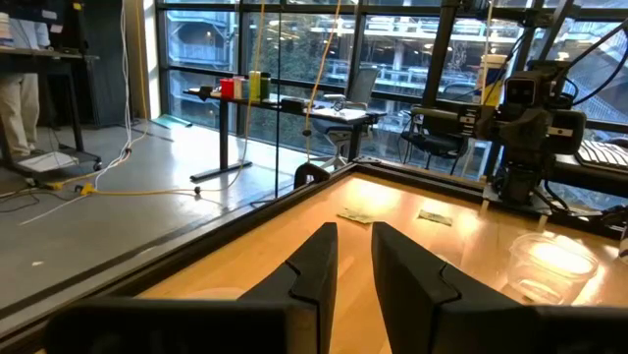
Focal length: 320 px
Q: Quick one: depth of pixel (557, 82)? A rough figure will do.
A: Looks like 52 cm.
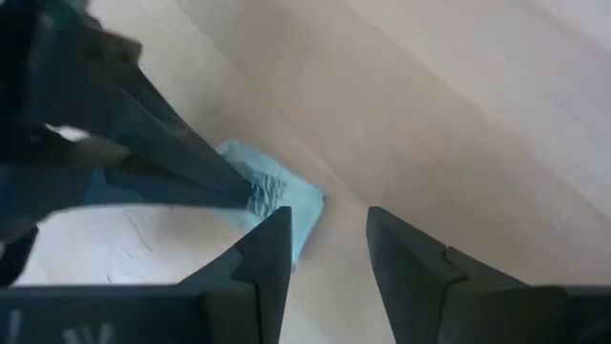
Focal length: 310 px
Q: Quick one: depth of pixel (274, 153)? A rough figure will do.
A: Looks like 13 cm.
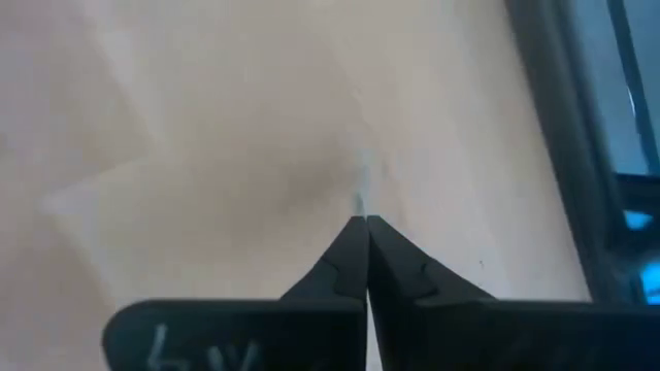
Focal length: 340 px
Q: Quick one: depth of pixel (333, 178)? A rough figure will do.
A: Looks like 17 cm.
